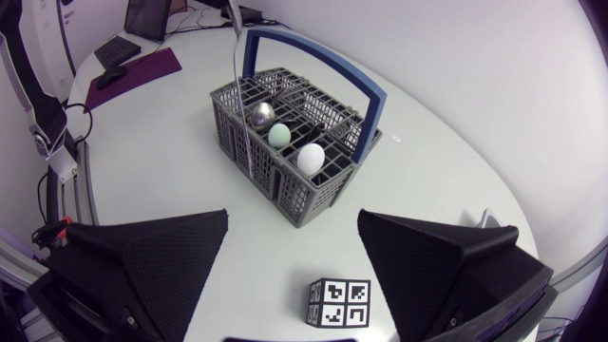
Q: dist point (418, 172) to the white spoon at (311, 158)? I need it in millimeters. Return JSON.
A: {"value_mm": 329}
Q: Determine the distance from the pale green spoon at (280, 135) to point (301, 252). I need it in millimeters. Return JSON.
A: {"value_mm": 169}
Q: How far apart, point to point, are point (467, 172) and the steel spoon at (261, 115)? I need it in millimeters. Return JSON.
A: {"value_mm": 554}
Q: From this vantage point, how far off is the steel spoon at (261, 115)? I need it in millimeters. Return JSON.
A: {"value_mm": 244}
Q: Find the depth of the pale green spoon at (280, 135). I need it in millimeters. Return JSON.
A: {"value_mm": 226}
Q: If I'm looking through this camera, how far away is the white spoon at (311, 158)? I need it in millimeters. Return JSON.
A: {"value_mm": 211}
